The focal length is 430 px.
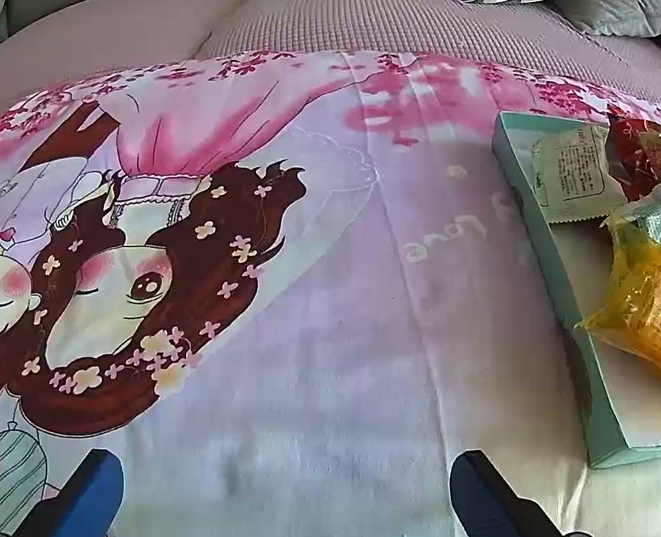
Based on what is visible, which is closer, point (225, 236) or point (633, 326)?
point (633, 326)

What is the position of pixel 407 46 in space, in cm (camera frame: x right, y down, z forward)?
(9.0, -25.0, 43.5)

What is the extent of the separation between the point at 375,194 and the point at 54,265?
0.212 m

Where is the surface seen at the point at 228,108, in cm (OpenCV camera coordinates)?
(-8.1, -13.6, 33.8)

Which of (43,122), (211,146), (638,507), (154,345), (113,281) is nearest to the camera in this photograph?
(638,507)

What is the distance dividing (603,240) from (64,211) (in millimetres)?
360

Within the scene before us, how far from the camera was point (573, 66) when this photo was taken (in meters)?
0.405

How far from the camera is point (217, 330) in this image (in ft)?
0.684

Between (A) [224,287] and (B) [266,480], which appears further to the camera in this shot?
(A) [224,287]

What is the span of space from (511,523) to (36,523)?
10.0 centimetres

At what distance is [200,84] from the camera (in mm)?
372

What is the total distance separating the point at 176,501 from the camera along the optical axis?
154mm

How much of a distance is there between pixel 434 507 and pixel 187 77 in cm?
41.4

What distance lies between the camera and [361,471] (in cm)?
16.2

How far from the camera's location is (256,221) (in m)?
0.254

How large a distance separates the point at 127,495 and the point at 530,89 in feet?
1.410

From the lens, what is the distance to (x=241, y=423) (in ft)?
0.580

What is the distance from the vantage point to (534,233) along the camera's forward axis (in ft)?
0.749

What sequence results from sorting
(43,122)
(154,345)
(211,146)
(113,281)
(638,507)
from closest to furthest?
(638,507), (154,345), (113,281), (211,146), (43,122)

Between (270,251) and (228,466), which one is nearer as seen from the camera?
(228,466)

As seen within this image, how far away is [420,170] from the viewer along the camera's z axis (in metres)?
0.277

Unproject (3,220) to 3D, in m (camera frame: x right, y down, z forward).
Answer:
(-0.242, -0.046, 0.258)

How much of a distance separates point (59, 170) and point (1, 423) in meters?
0.204
